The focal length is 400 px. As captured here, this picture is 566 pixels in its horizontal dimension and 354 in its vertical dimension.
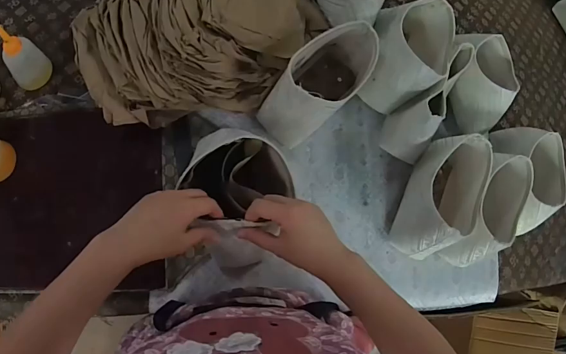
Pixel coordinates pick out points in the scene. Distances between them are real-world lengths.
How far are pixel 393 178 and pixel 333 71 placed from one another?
0.213 meters

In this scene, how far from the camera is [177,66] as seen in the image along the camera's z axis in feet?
1.818

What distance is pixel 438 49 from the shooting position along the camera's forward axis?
2.143 feet

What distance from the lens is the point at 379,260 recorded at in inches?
25.98

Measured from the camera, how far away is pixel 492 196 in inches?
25.85

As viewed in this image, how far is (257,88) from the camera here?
24.33 inches

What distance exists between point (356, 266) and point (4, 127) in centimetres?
57.5

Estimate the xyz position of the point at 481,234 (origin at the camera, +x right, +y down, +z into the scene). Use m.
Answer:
(0.306, 0.076, 0.548)

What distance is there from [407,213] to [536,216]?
27.4 centimetres

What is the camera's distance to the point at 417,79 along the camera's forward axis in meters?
0.567

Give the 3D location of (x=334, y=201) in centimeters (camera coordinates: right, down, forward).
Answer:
(8.6, 3.9, 65.9)

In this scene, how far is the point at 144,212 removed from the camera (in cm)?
40.5

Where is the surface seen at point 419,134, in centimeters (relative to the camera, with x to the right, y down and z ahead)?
(21.2, -6.7, 58.6)

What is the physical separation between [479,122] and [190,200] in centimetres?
55.3

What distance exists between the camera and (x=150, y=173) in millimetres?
587

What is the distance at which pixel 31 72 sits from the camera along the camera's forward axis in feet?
1.751
